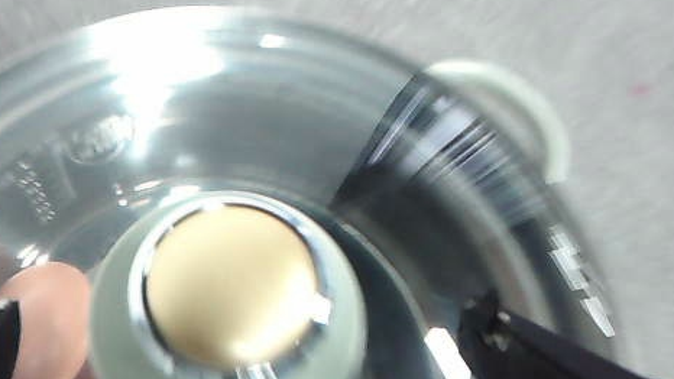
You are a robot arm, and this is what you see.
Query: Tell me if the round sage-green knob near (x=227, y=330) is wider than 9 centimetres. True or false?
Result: false
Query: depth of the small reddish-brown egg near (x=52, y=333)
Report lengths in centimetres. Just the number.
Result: 26.3
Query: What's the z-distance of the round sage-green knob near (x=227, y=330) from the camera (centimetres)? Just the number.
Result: 15.3
